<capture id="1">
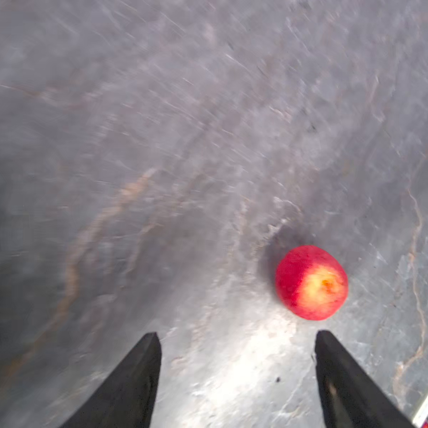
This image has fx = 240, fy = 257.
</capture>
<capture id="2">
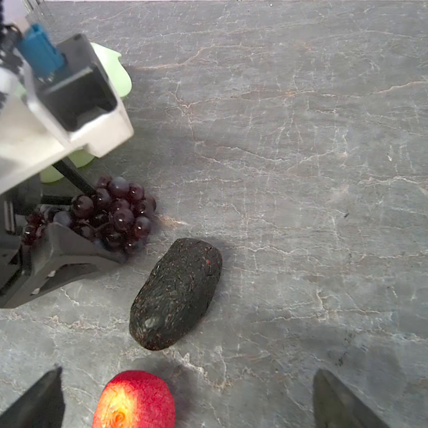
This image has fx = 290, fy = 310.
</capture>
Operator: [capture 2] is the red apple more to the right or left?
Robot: left
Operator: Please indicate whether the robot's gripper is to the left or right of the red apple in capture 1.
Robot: left
